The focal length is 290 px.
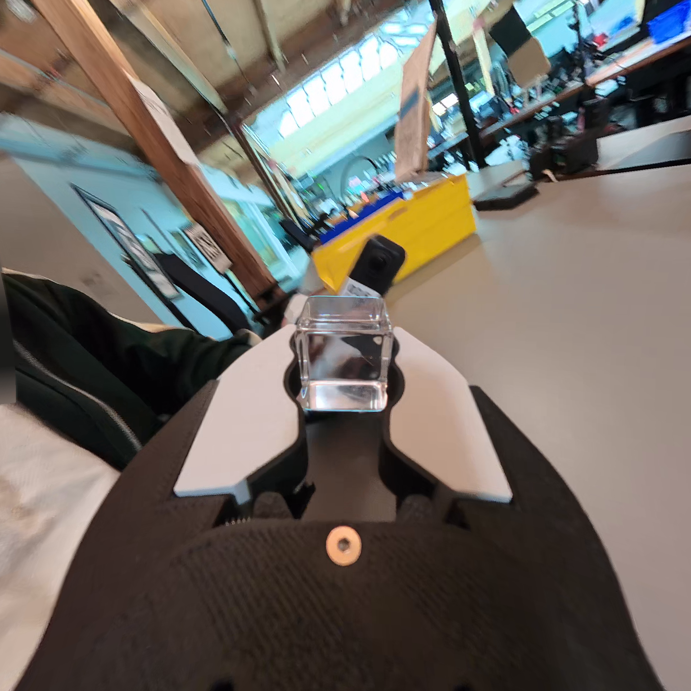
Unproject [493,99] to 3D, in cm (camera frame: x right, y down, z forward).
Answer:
(177.7, -295.5, 347.8)

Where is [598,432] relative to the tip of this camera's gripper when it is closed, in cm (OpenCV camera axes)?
(14.1, 5.6, 1.6)

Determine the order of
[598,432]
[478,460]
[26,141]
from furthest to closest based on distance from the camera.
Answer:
[26,141] → [598,432] → [478,460]

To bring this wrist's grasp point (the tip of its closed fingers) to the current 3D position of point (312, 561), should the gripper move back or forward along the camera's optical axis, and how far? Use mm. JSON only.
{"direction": "back", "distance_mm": 97}

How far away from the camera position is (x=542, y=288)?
293mm

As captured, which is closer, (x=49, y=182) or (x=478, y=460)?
(x=478, y=460)

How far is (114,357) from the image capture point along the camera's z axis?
14.45 inches

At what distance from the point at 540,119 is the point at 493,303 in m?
2.764

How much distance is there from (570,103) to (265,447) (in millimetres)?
2775

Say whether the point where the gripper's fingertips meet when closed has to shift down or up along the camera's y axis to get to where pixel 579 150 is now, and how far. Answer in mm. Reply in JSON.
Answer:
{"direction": "up", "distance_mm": 325}

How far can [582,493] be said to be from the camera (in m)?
0.142

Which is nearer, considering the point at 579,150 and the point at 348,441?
the point at 348,441

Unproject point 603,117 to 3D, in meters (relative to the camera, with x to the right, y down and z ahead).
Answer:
(0.423, -0.374, 0.475)

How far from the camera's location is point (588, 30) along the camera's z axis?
150.7cm

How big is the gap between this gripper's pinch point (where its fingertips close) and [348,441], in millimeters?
145

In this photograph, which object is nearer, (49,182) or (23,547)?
(23,547)

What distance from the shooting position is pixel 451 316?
1.115ft

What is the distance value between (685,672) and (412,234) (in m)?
0.506

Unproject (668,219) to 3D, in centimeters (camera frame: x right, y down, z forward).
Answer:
(31.2, -12.2, 28.0)

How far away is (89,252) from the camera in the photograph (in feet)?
10.817

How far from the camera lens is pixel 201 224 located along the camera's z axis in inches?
65.62

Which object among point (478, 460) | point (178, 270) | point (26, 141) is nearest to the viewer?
point (478, 460)

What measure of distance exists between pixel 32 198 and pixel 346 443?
181.76 inches

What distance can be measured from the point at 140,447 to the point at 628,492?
0.374 metres

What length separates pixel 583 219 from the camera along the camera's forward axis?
0.369 meters

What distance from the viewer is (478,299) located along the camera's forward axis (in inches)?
13.30

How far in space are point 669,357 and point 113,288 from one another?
447.0 cm
